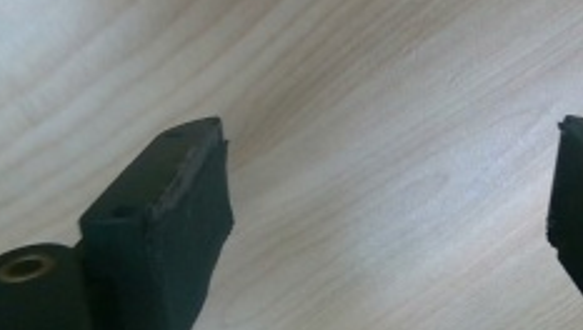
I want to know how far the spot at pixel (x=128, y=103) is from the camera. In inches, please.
Around 8.2 in.
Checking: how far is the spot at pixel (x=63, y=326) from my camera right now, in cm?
Around 6.5 cm.
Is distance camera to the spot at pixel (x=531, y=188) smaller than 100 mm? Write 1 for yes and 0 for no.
0
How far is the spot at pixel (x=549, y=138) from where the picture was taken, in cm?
Around 21.0 cm.
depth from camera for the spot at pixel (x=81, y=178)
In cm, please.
Around 21.1 cm.
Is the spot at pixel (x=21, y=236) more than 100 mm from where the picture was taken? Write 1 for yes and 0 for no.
1
